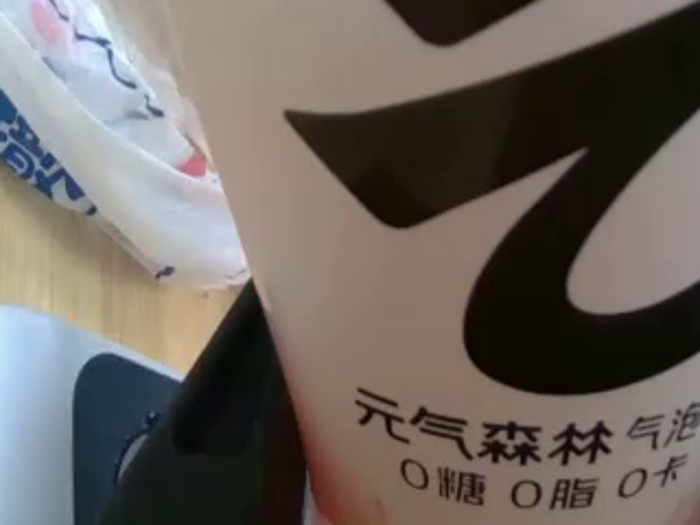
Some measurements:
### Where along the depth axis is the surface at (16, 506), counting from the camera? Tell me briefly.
Somewhere near 10.2 cm.

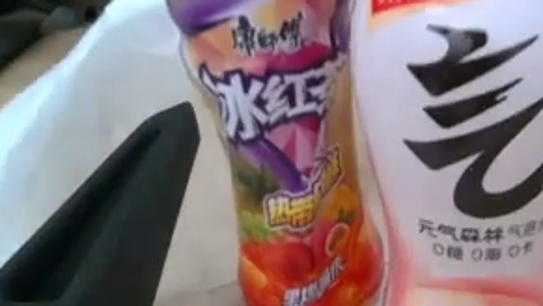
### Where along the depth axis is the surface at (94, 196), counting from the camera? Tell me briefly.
Somewhere near 9.9 cm.

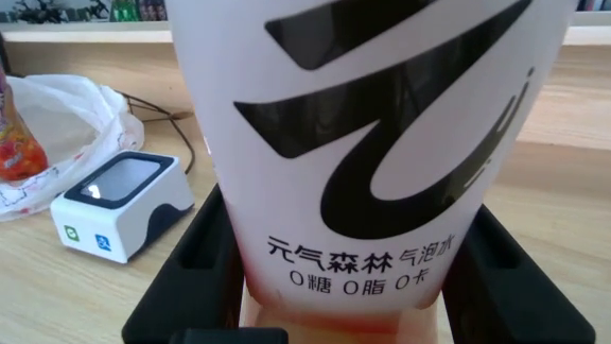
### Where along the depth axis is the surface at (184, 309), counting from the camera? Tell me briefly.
Somewhere near 7.0 cm.

